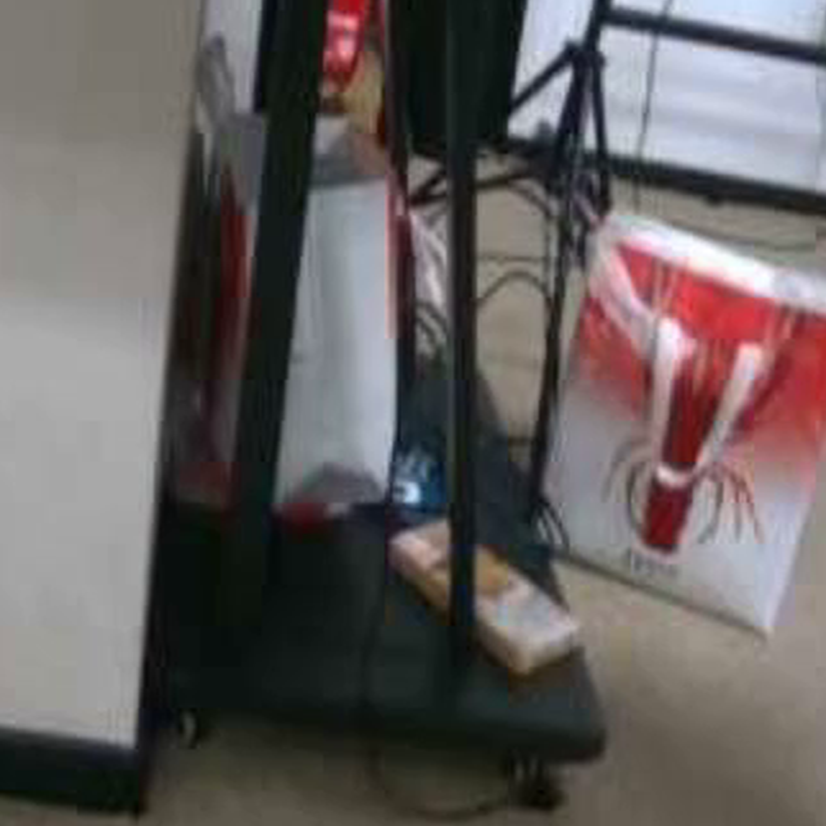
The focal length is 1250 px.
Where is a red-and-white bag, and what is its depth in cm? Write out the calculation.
Location: (711, 352)
Endpoints: (565, 387), (820, 455)
Size in the image = √((820 − 565)² + (455 − 387)²) = 264 px
Physical size ≈ 27.6 cm
Depth = focal length × physical size / size in the image = 1250 × 27.6 / 264 = 130.7 cm
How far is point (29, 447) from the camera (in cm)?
92.0
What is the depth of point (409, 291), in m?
1.23
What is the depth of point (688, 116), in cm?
290.7
